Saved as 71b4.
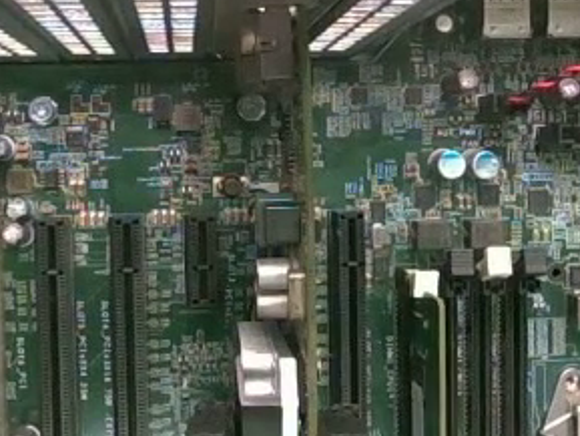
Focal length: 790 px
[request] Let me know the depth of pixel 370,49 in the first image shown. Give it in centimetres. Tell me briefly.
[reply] About 21 cm from the camera.
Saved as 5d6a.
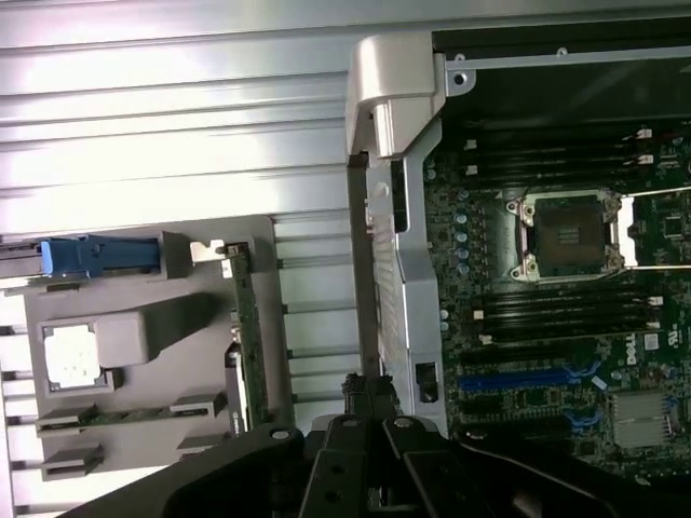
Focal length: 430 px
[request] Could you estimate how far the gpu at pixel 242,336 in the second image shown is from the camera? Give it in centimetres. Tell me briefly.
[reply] I'd say 29 cm.
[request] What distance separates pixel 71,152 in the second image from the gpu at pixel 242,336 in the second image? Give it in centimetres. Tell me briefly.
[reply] Roughly 24 cm.
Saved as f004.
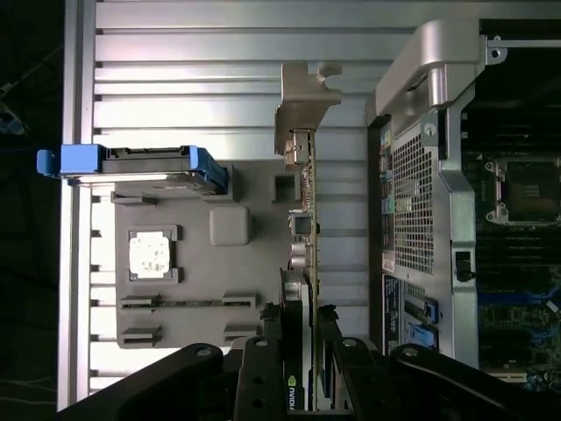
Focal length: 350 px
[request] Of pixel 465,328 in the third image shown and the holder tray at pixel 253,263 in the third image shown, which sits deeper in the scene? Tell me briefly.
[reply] The farther one is the holder tray at pixel 253,263 in the third image shown.
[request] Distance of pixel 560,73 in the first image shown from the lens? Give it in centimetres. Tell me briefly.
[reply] Pixel 560,73 in the first image shown sits about 21 cm away.
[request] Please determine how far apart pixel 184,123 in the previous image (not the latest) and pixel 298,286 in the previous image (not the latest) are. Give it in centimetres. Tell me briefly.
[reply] approx 17 cm
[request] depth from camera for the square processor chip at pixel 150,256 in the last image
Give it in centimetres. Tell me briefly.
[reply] That's 38 cm.
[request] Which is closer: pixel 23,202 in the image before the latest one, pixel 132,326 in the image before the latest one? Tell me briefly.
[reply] Pixel 132,326 in the image before the latest one is closest.
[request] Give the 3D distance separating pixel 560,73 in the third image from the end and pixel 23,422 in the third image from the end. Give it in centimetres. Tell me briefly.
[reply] Looks like 18 cm.
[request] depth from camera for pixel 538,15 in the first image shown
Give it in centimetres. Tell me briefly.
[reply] I'd estimate 22 cm.
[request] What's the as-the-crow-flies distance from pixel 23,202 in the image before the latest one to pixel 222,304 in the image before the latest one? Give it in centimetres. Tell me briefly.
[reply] Around 20 cm, point to point.
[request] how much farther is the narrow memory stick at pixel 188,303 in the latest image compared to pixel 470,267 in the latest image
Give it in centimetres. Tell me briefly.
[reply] by 15 cm
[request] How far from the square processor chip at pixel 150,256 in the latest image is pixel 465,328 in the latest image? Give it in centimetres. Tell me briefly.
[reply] Around 31 cm.
